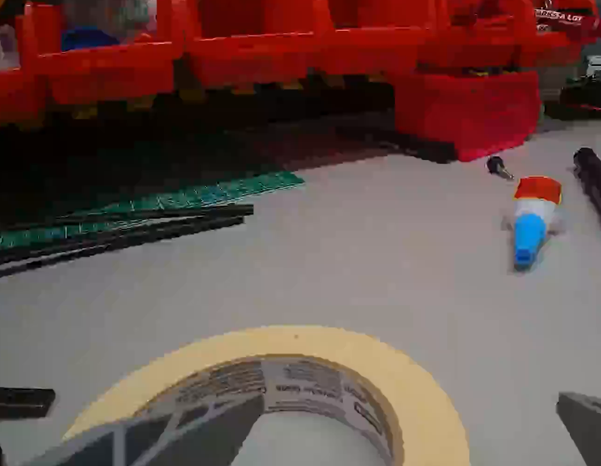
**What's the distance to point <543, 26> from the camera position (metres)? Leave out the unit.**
0.437

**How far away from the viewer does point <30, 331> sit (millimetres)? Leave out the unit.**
232

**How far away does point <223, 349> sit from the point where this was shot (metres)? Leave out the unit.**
0.157

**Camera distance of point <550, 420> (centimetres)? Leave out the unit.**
13.5

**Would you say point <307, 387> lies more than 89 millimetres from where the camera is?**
Yep.

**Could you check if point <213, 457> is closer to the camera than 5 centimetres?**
Nope.

